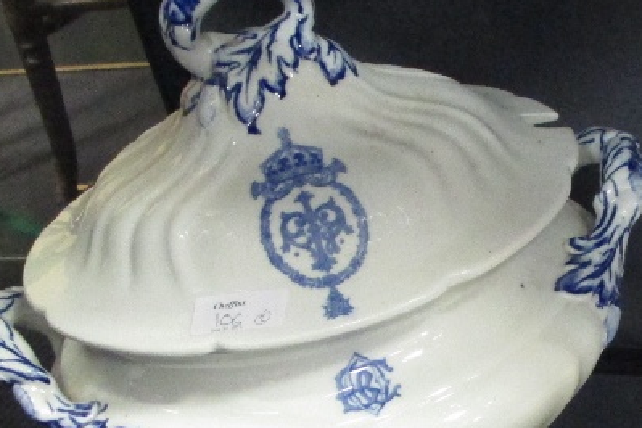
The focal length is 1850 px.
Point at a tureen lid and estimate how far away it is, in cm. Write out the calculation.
Location: (295, 187)
Edge pixels: (29, 255), (565, 129)
Span in the image = √((565 − 29)² + (255 − 129)²) = 551 px
Real span ≈ 23.0 cm
Depth = focal length × real span ÷ span in the image = 1850 × 23.0 ÷ 551 = 77.2 cm
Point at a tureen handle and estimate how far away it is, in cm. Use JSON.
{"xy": [41, 386], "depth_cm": 78.6}
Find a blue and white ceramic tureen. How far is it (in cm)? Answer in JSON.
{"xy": [324, 314], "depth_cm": 75.5}
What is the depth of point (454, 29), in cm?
97.3
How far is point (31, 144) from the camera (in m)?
0.993
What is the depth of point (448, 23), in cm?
97.1
